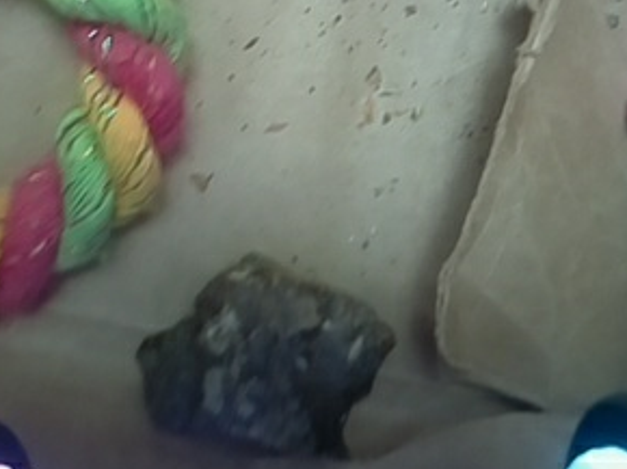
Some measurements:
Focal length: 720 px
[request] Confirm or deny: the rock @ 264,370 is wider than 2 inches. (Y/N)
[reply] N
